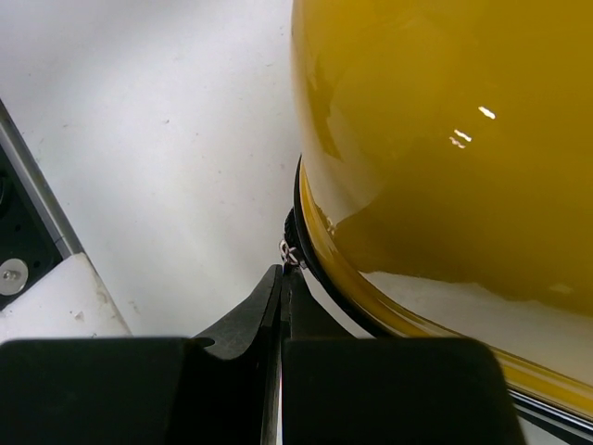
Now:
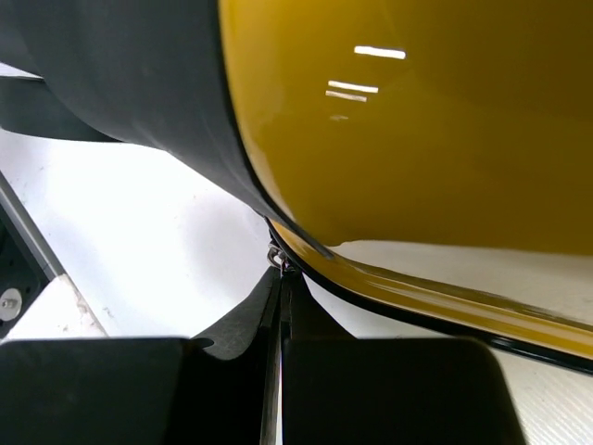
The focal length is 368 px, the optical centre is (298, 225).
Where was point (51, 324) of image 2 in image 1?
[61, 307]
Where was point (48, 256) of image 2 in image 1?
[63, 228]
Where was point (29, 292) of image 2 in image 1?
[37, 267]
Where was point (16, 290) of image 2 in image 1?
[21, 262]
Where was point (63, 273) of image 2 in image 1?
[81, 251]
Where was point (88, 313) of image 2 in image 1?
[109, 304]
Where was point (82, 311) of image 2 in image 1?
[102, 300]
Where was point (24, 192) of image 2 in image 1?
[40, 148]
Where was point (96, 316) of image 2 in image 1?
[118, 309]
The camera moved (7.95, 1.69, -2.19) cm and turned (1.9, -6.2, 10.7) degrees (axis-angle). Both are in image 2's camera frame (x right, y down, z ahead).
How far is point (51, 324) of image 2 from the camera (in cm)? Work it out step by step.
Match in image 1: (61, 307)
Lens distortion: small
Corrected for the turn = (61, 307) rotated by (-1.9, 6.2, -10.7) degrees = (131, 352)
Shift in x = 131 - 51 = 80 px
Pixels from centre = 131 - 298 = -167 px
Depth = (focal length * move right - pixels from centre * move ahead) / shift = (368 * 7.95 - (-167) * (-2.19)) / 80 = (2925.6 - 365.73) / 80 = 2559.87 / 80 = 32.0 cm
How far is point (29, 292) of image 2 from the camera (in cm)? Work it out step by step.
Match in image 1: (37, 267)
Lens distortion: small
Corrected for the turn = (37, 267) rotated by (-1.9, 6.2, -10.7) degrees = (104, 318)
Shift in x = 104 - 29 = 75 px
Pixels from centre = 104 - 298 = -194 px
Depth = (focal length * move right - pixels from centre * move ahead) / shift = (368 * 7.95 - (-194) * (-2.19)) / 75 = (2925.6 - 424.86) / 75 = 2500.74 / 75 = 33.3 cm
